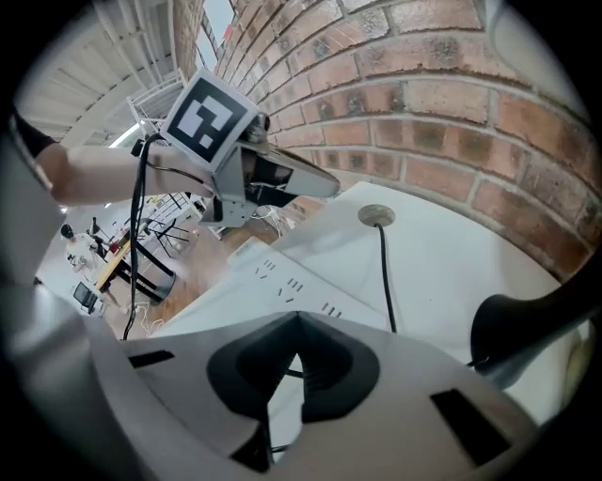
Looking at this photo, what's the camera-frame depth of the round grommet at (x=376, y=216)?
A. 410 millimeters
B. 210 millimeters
B
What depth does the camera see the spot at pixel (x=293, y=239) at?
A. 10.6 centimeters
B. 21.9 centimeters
B
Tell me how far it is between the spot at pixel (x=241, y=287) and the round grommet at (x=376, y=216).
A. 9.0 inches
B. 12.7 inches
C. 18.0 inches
A
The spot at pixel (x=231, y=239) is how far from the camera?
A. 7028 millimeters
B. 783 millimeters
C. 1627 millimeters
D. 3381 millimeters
C
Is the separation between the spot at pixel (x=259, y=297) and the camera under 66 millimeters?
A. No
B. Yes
A
